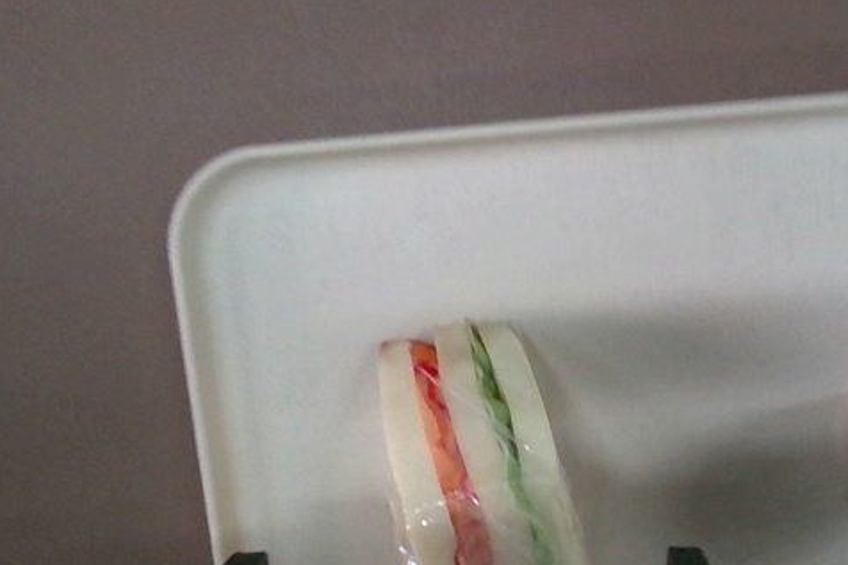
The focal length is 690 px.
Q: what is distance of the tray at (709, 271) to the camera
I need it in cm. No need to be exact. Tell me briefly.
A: About 24 cm from the camera.
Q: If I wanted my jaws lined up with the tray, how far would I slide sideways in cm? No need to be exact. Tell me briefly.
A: Close to 8 cm right.
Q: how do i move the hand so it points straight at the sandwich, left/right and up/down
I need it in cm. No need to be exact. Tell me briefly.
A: I'd say 1 cm right and 2 cm down.
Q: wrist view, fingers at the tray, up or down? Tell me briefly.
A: It's up.
